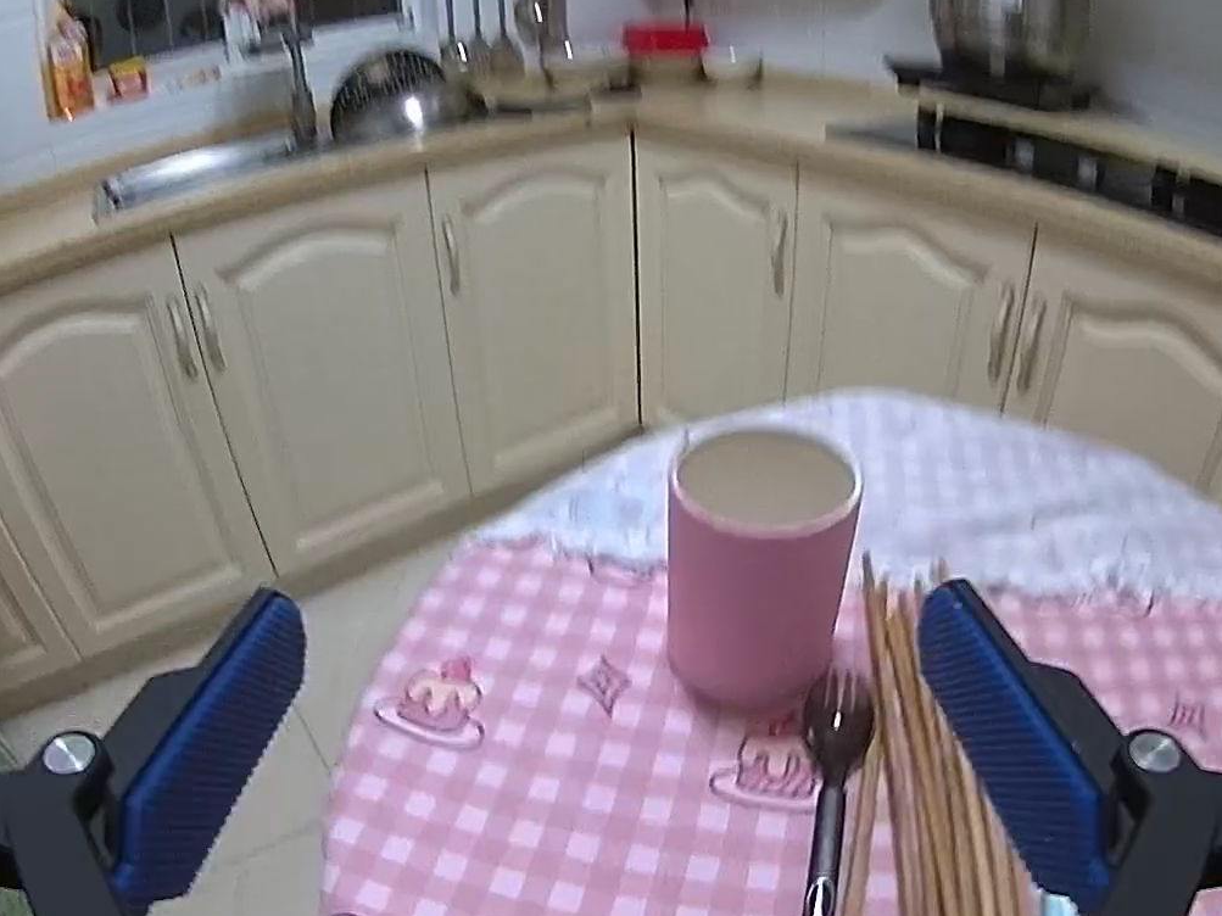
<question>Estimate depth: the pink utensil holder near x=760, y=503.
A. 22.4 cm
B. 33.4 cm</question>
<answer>B</answer>
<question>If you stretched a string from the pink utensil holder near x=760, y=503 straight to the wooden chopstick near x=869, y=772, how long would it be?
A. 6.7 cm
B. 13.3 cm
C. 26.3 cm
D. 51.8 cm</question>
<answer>B</answer>
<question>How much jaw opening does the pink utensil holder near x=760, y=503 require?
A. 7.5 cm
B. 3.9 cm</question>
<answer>A</answer>
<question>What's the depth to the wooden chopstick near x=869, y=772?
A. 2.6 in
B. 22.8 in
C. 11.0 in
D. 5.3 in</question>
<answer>C</answer>
